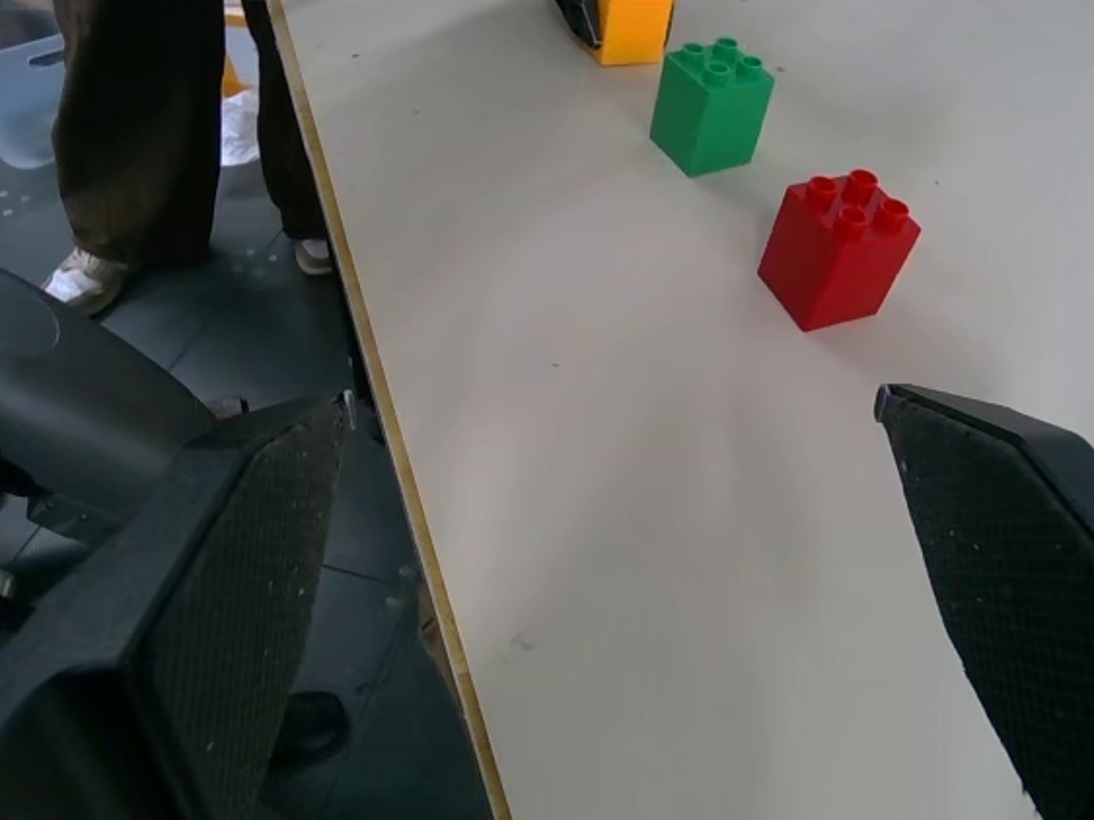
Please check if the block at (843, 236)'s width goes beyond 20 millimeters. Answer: yes
